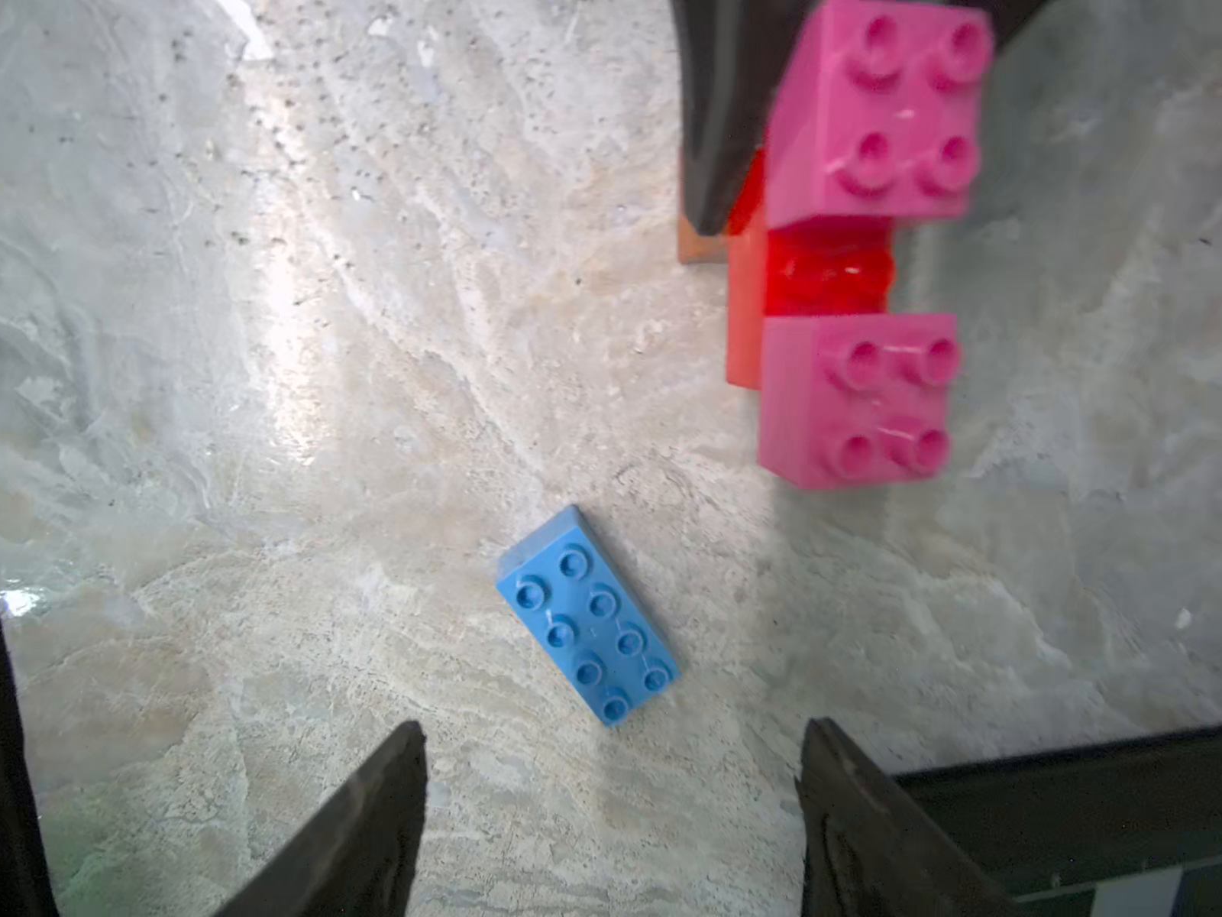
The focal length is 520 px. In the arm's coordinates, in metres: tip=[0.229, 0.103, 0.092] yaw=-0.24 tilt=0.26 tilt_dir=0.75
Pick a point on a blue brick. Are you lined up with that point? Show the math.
Blue brick: at (588, 617)
Spot straight below the gripper: (576, 575)
Error right in the picture ≈ 0.004 m
Error up in the picture ≈ -0.015 m
Picture right, in the arm's axes = (cos(yaw), sin(yaw)) = (cos(-0.24), sin(-0.24)) = (0.971, -0.238)
Picture up, in the arm's axes = (-sin(yaw), cos(yaw)) = (0.238, 0.971)
Move = error right × picture right + error up × picture up = 0.004 × (0.971, -0.238) + (-0.015) × (0.238, 0.971) = (0.000, -0.016) m
New position = tip + move = (0.229, 0.103) + (0.000, -0.016) = (0.229, 0.087) m
Distance to move = √(0.000² + (-0.016)²) = 0.016 m
Lined up (within 0.02 m)? 0.016 < 0.02, so yes
